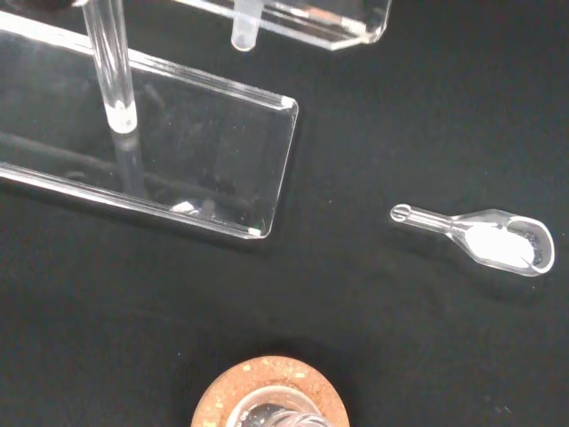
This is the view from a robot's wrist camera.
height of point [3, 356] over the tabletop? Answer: approximately 0.0in
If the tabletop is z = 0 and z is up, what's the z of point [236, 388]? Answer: approximately 1.1in
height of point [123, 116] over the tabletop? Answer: approximately 0.8in
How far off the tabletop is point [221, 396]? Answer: approximately 1.0in
